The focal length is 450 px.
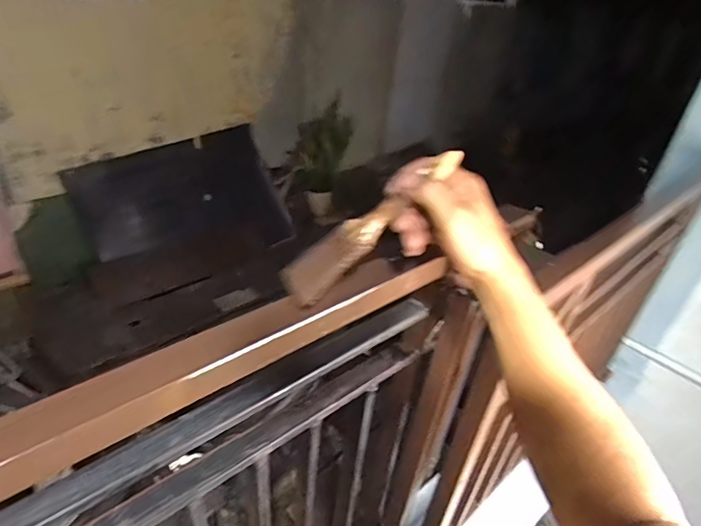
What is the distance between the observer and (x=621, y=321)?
1437mm

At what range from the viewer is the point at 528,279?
1.230 feet

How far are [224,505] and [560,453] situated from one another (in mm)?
1670

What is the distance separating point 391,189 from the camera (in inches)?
15.42

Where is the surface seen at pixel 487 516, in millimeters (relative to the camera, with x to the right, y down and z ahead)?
(294, 545, 960)

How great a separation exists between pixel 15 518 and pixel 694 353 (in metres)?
1.703

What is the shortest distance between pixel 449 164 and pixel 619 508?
297 mm

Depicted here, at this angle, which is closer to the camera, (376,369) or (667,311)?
(376,369)

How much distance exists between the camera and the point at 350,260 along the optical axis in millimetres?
402

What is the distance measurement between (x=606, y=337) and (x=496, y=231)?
1361 millimetres

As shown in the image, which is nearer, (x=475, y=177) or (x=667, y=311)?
(x=475, y=177)

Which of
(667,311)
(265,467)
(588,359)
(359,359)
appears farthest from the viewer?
(588,359)

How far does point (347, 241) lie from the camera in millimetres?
399

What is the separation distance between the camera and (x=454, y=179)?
37.7 cm

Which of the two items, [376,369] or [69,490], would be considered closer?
[69,490]

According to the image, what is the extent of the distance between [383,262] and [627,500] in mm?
319

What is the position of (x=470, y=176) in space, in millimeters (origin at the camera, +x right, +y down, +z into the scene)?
(103, -74, 381)

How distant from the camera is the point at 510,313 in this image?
36.9 cm

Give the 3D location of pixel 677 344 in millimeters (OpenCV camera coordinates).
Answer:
(1034, 258, 1413)

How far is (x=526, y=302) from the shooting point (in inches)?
14.48

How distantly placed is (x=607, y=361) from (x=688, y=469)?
0.520m

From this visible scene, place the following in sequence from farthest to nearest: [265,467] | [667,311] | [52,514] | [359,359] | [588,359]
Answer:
[588,359] → [667,311] → [359,359] → [265,467] → [52,514]

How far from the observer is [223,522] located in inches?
69.81
